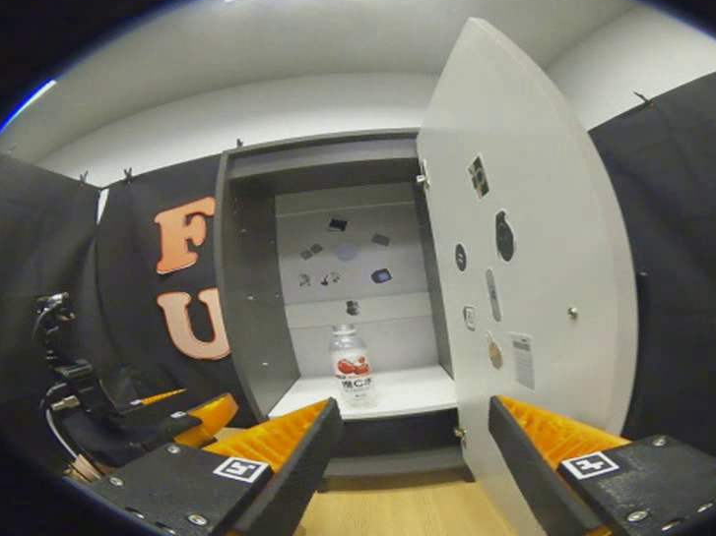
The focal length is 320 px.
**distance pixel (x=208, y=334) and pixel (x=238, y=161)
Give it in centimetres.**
Roughly 65.7 cm.

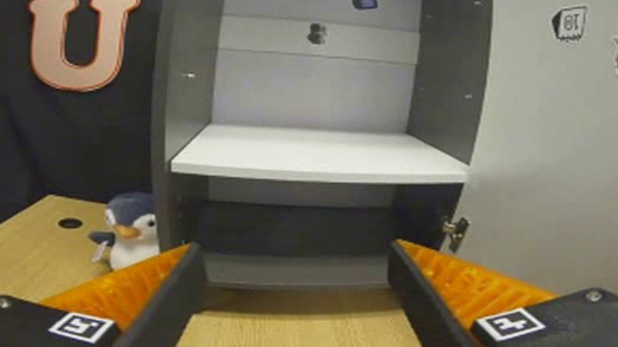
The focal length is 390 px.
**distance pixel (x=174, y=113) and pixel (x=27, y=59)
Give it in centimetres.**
Roughly 59.7 cm.

